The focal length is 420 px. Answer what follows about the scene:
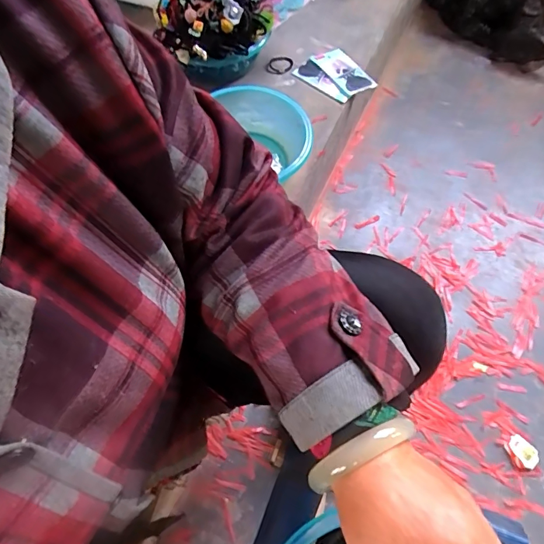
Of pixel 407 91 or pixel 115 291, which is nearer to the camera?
pixel 115 291

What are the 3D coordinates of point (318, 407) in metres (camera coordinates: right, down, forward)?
(0.028, 0.082, 0.254)

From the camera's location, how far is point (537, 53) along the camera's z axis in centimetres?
109.2

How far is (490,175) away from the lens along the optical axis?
0.997 meters

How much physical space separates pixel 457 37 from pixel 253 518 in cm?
134.9

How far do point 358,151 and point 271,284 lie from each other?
822 mm

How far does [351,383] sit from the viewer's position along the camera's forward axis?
0.839ft

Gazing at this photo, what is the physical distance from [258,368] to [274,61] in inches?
31.84

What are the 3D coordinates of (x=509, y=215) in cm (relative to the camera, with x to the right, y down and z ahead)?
(53.5, -12.7, 93.5)

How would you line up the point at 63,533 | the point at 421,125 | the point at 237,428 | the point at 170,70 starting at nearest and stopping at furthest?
the point at 63,533 < the point at 170,70 < the point at 237,428 < the point at 421,125

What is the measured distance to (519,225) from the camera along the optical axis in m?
0.919

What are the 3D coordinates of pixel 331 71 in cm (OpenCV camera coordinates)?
(12.7, -42.7, 88.6)

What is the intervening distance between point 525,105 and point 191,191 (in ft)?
3.677

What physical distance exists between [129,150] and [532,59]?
4.205 ft

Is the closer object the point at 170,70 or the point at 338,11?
the point at 170,70

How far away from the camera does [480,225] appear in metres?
0.925

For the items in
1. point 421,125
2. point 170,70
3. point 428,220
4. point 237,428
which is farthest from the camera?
point 421,125

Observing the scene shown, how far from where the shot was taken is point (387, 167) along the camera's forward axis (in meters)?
1.002

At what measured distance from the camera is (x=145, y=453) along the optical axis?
30.9cm

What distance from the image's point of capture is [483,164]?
1.015 metres

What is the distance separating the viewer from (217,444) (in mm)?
722

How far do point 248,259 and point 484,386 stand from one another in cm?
65.6

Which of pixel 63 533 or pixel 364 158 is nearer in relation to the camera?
pixel 63 533
